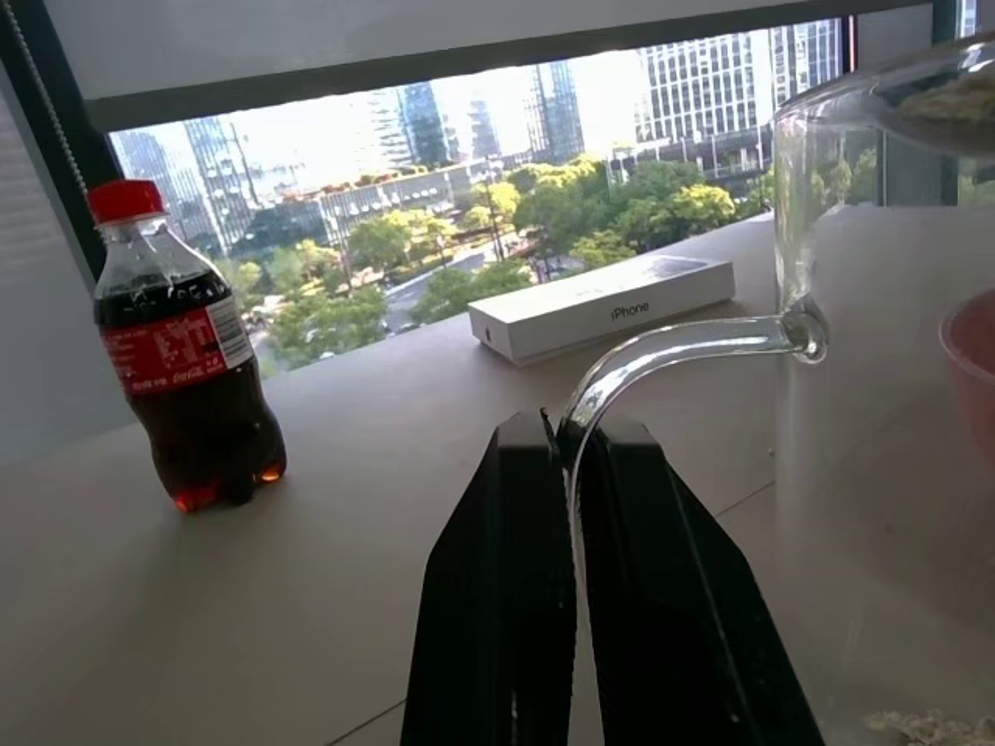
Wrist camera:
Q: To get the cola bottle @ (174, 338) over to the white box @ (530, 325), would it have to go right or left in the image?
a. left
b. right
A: b. right
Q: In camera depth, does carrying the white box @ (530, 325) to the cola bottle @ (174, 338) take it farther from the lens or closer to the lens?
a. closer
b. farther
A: a. closer
